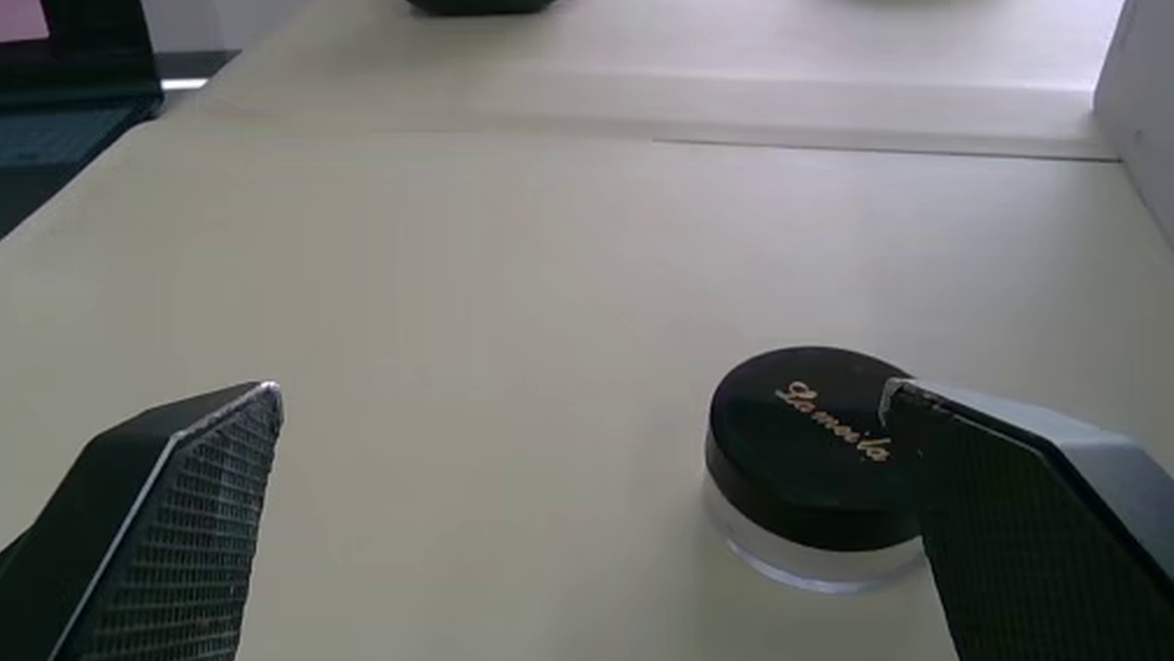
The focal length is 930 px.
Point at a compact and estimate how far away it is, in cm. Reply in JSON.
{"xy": [807, 487], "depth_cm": 18.3}
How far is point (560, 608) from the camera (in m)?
0.193
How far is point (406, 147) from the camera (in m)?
0.379
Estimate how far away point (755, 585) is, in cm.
19.2
